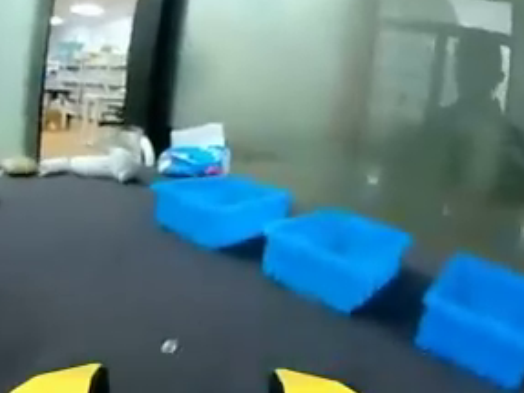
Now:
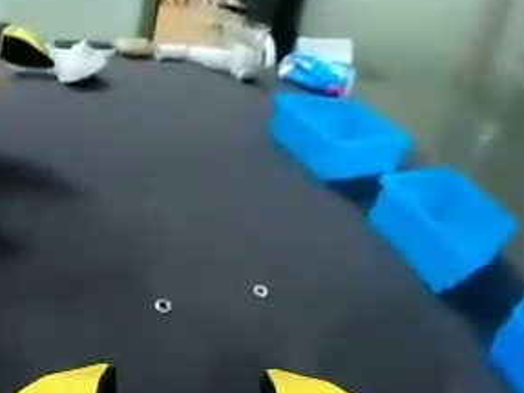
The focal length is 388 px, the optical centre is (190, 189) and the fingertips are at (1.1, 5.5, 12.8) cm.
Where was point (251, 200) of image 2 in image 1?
[146, 276]
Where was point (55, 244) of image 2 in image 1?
out of view
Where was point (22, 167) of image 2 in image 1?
out of view
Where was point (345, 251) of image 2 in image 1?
[246, 301]
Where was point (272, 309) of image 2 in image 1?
[185, 360]
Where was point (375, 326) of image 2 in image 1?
[291, 353]
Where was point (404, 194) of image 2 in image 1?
[292, 238]
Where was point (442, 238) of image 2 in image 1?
[340, 265]
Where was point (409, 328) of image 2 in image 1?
[327, 347]
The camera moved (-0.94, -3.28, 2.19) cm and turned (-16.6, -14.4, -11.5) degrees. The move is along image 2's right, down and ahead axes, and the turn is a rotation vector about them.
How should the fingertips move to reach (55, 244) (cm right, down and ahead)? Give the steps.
Same point in image 1: out of view, so can't triangulate
Depth by eye ≈ 25.5 cm
Right of the camera ≈ -9.3 cm
Down from the camera ≈ 3.8 cm
Offset = (right, down, depth) - fingertips = (-9.3, 3.8, 25.5) - (1.1, 5.5, 12.8) = (-10.4, -1.7, 12.7) cm
Between the fingers? no
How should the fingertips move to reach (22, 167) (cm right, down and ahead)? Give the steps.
Same point in image 1: out of view, so can't triangulate
Depth by eye ≈ 31.8 cm
Right of the camera ≈ -14.7 cm
Down from the camera ≈ -1.9 cm
Offset = (right, down, depth) - fingertips = (-14.7, -1.9, 31.8) - (1.1, 5.5, 12.8) = (-15.8, -7.4, 19.0) cm
Between the fingers? no
